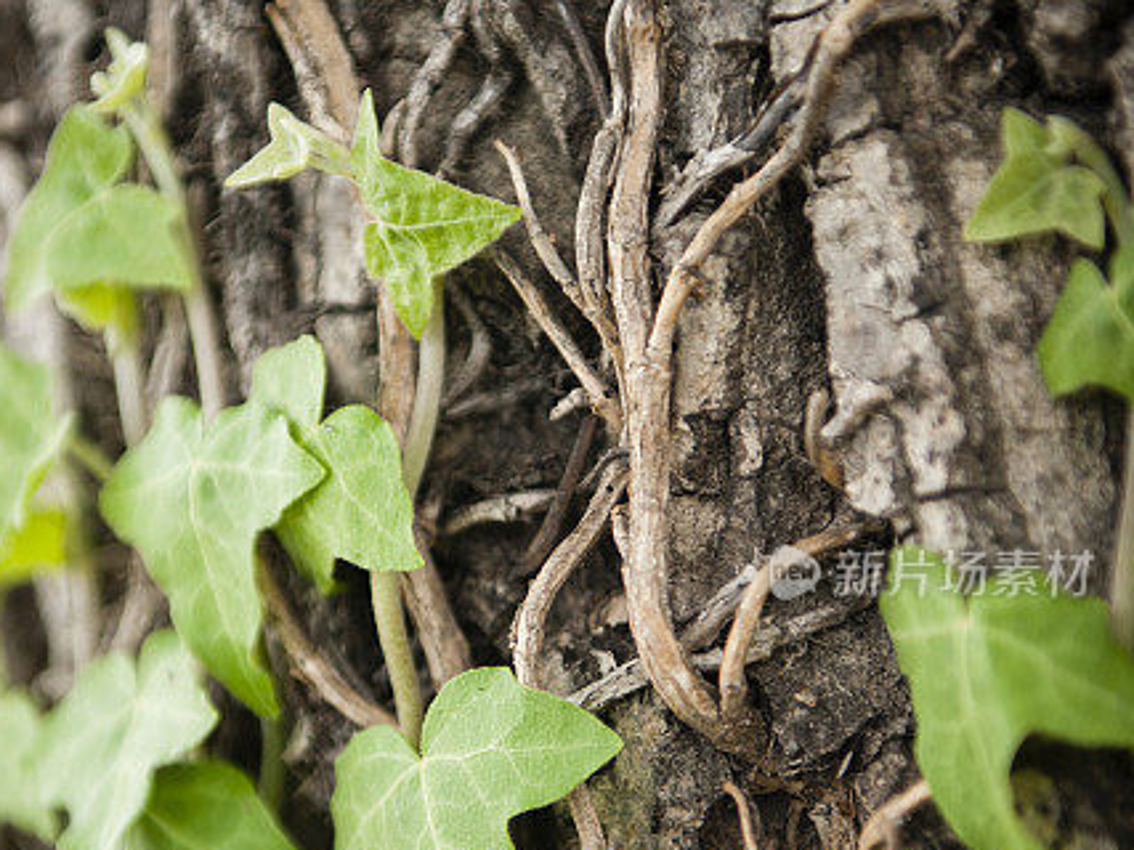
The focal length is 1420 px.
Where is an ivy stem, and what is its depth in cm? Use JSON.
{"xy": [412, 479], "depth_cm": 22.5}
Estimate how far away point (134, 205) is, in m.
0.239
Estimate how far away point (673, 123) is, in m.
0.210
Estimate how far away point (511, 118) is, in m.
0.223
